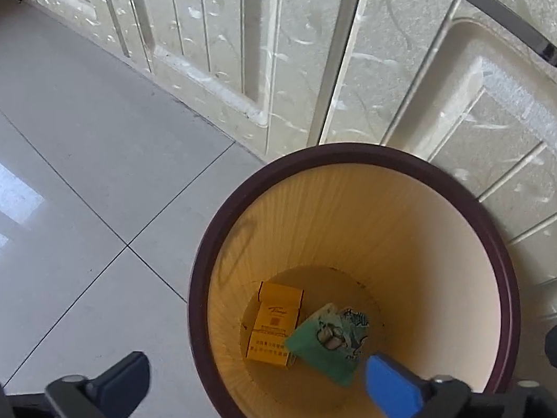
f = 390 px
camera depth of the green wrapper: 448 mm
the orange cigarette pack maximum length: 100 mm
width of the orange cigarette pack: 51 mm
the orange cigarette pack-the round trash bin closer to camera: the round trash bin
